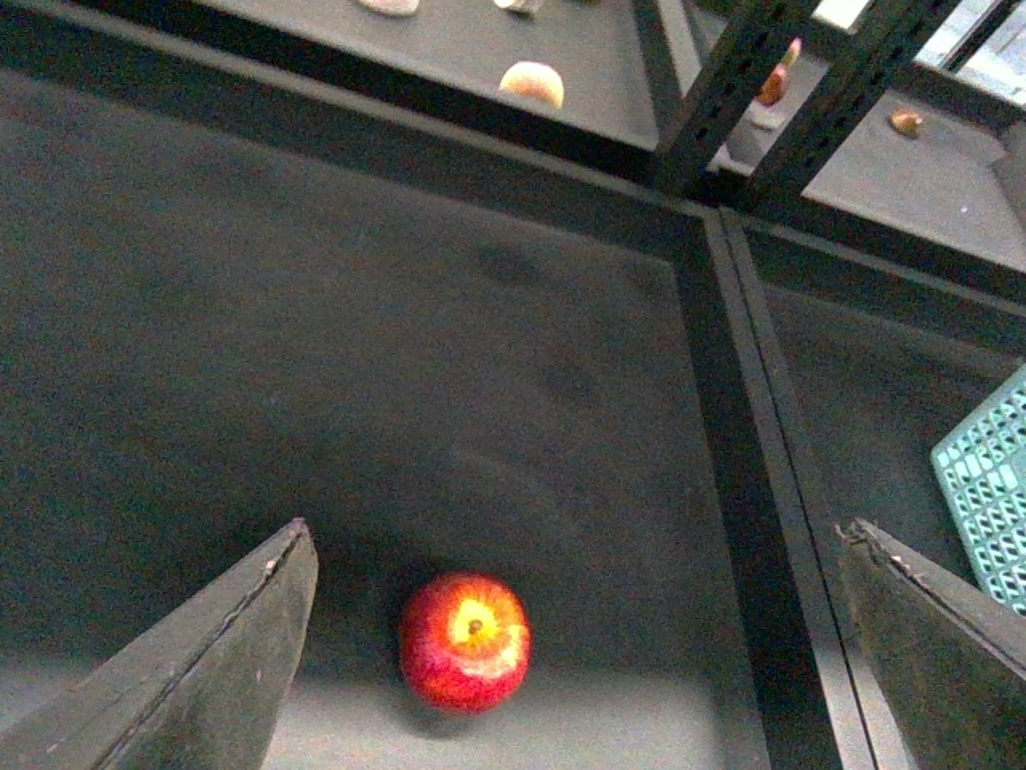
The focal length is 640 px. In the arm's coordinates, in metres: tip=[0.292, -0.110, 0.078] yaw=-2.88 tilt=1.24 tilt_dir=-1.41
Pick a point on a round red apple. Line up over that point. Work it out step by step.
Round red apple: at (467, 644)
Spot straight below the gripper: below the picture
Error right in the picture ≈ 0.051 m
Error up in the picture ≈ 0.075 m
Picture right, in the arm's axes = (cos(yaw), sin(yaw)) = (cos(-2.88), sin(-2.88)) = (-0.966, -0.259)
Picture up, in the arm's axes = (-sin(yaw), cos(yaw)) = (0.259, -0.966)
Move = error right · picture right + error up · picture up = 0.051 · (-0.966, -0.259) + 0.075 · (0.259, -0.966) = (-0.030, -0.086) m
Goal = tip + move = (0.292, -0.110) + (-0.030, -0.086) = (0.262, -0.196) m
Length of the move = √((-0.030)² + (-0.086)²) = 0.091 m
Lined up before moving (within 0.02 m)? 0.091 ≥ 0.02, so no
